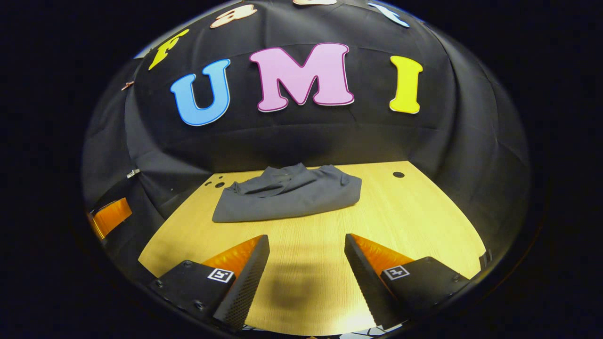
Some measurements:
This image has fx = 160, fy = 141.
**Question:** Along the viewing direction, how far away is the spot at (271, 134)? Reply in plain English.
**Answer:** In camera coordinates, the spot at (271, 134) has a depth of 58.9 cm.

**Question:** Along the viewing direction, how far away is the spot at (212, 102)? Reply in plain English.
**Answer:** In camera coordinates, the spot at (212, 102) has a depth of 47.2 cm.

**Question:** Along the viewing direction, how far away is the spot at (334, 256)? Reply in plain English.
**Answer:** In camera coordinates, the spot at (334, 256) has a depth of 27.9 cm.

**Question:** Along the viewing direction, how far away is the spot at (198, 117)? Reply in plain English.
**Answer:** In camera coordinates, the spot at (198, 117) has a depth of 50.4 cm.

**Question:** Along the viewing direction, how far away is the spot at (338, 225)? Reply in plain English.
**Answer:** In camera coordinates, the spot at (338, 225) has a depth of 37.1 cm.

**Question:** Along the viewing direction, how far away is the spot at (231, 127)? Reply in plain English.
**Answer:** In camera coordinates, the spot at (231, 127) has a depth of 56.2 cm.

